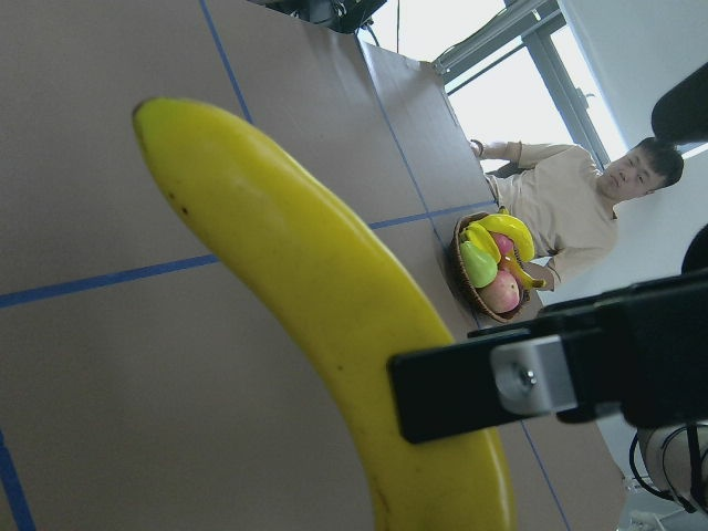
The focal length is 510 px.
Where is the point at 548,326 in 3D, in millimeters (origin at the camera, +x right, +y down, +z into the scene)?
(48, 15, 128)

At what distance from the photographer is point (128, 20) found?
1.970 ft

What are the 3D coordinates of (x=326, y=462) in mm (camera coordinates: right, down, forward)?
(-31, 221, 581)

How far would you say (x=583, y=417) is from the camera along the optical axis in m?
0.123

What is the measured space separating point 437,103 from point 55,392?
111.1 cm

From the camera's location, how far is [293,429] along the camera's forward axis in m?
0.564

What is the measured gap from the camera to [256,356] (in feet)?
1.841

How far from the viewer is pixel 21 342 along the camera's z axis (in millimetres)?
394

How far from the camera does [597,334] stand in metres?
0.118

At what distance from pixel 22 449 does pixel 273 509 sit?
238mm

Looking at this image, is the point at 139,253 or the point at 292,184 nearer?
the point at 292,184

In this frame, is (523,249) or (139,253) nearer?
(139,253)

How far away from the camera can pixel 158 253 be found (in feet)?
1.691

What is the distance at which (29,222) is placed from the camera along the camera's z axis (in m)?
0.432

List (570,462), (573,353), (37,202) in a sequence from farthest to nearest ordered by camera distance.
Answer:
(570,462)
(37,202)
(573,353)

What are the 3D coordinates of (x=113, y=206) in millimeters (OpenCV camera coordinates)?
(-233, -60, 498)

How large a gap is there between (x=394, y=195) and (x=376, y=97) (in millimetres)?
232

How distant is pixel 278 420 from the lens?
0.553m

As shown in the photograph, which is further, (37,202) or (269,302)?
(37,202)

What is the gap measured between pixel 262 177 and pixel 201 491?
1.340 feet

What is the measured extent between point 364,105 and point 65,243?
663 mm

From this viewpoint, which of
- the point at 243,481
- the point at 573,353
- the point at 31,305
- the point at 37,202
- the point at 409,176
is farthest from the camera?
the point at 409,176

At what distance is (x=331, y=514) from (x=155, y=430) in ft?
0.739
